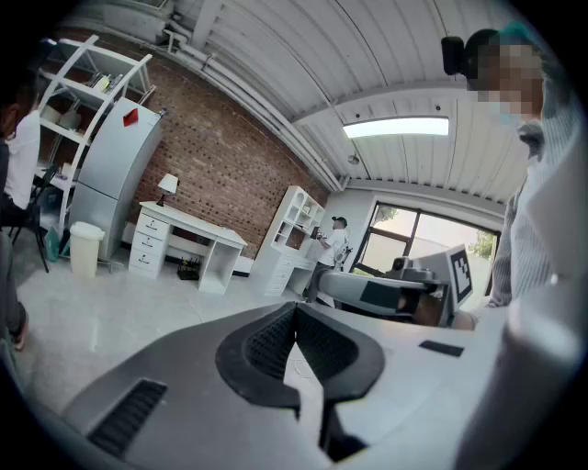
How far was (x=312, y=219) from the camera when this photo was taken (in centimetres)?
294.2

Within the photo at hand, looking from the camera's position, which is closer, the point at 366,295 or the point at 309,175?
the point at 366,295

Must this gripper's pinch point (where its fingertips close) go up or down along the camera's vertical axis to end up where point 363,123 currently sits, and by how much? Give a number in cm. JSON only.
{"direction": "up", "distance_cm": 135.5}

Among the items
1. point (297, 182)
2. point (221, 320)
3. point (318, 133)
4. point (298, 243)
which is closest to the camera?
point (221, 320)

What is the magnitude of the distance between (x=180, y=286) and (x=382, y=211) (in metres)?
3.915

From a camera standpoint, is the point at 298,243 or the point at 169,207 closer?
the point at 169,207

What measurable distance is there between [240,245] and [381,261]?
2787 mm

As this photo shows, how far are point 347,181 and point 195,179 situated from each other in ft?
10.179

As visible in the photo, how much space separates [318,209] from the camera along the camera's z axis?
2.987m

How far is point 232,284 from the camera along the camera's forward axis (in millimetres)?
2050

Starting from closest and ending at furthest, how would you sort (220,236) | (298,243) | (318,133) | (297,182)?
(220,236)
(318,133)
(297,182)
(298,243)

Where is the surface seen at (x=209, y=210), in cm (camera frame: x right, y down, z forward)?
(-125.5, -34.2, 185.9)

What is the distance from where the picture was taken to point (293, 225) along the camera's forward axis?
2575 mm

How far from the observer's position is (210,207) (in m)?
1.868

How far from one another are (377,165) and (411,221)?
1384mm

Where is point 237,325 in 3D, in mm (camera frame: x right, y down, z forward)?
(-32, 53, 68)

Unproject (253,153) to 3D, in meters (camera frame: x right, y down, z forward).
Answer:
(-0.665, -1.311, 2.042)

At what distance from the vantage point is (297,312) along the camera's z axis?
0.100m

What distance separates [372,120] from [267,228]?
2.318 meters

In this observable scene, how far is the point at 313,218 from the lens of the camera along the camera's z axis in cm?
295.6

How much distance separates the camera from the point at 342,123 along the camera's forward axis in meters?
1.783

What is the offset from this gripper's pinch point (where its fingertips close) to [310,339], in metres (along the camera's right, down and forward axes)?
(0.004, 0.023, -0.024)

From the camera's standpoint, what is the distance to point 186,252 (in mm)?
1715

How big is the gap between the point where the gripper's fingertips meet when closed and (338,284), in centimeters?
3.8

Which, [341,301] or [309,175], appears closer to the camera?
[341,301]

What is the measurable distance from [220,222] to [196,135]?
1.330 meters

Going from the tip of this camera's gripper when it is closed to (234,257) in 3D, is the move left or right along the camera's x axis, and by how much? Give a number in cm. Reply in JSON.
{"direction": "left", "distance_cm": 75.7}
